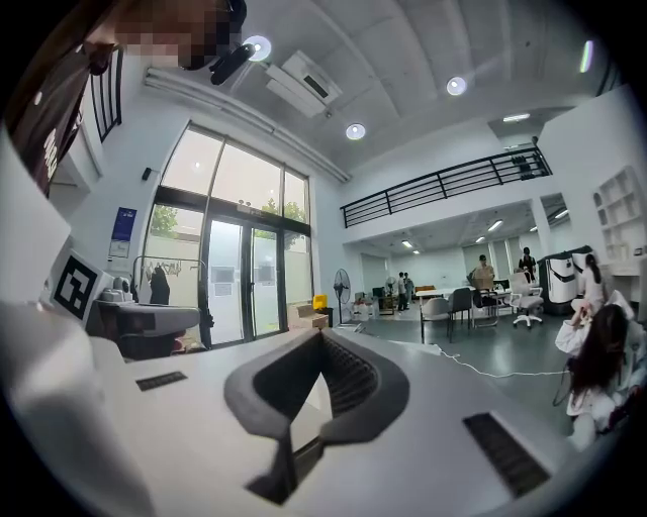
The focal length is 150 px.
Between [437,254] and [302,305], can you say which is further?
[437,254]

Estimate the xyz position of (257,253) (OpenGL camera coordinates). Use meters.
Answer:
(-1.348, -0.003, -2.862)

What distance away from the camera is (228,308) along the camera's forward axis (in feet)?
7.412

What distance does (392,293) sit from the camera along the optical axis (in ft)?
18.980

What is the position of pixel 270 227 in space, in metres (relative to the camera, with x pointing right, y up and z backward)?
(-1.189, 0.570, -3.165)

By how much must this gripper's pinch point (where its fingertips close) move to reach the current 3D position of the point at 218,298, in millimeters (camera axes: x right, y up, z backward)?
(-1763, -693, -2063)

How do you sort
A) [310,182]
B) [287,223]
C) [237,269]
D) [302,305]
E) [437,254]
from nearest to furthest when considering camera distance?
[237,269] → [302,305] → [287,223] → [310,182] → [437,254]

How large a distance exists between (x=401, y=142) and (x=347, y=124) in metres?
1.688

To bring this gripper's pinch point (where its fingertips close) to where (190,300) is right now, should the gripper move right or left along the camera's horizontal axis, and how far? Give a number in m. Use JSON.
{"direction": "left", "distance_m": 2.064}

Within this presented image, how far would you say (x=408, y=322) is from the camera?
134.05 inches

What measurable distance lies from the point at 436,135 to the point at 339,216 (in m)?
3.703

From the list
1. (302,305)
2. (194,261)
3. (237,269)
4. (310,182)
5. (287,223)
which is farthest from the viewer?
(310,182)

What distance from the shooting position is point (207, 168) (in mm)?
2270

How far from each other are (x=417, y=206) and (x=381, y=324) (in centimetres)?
308.1

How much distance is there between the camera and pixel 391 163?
12.451ft

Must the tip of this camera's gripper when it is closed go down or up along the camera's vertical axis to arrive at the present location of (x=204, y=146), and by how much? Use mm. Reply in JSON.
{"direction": "up", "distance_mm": 2246}

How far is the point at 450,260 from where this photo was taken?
516.0 cm

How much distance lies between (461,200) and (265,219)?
4283 millimetres

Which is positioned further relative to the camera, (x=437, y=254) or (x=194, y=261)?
(x=437, y=254)

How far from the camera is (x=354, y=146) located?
4.450 m

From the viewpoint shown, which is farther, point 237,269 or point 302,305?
point 302,305

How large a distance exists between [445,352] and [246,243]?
3655 mm

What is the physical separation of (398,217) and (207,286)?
4263 mm

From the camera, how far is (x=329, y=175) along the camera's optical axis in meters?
4.652

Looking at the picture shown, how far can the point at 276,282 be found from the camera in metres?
3.072

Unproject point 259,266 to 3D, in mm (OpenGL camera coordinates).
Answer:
(-1298, -243, -2843)

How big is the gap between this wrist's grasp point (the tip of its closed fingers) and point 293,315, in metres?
3.061
